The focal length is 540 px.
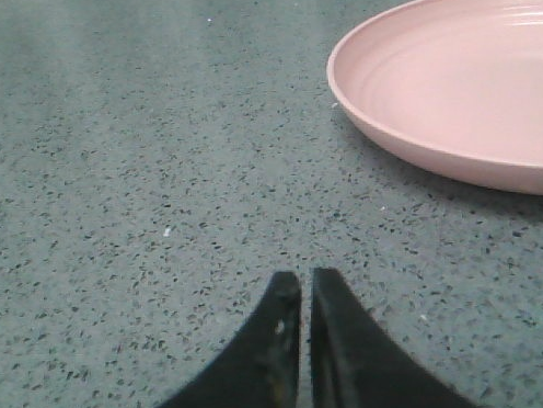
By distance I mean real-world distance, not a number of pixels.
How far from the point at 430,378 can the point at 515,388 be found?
8.9 centimetres

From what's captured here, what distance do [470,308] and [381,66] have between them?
159mm

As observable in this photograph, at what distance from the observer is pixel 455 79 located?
284 millimetres

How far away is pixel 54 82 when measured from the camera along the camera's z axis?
1.217 feet

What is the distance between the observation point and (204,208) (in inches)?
9.04

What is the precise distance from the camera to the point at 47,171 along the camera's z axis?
0.899 ft

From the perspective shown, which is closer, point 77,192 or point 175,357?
point 175,357

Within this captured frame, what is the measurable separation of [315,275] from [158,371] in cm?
8.0

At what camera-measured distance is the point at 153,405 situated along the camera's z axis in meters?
0.158

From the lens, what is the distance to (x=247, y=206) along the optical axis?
0.227 metres

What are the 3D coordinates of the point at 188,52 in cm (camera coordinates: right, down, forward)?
(-5.9, -10.8, 38.6)

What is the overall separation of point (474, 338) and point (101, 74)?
0.999 ft

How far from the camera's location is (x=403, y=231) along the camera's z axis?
0.656ft

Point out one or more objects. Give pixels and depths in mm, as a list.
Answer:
- speckled grey table [117,159]: 274 mm
- pink plate [521,170]: 175 mm

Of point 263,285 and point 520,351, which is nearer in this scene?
point 520,351

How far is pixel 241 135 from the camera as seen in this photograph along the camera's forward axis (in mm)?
276

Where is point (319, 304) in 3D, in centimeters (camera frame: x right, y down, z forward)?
(0.8, 1.8, 9.6)

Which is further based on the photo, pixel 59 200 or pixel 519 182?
pixel 59 200
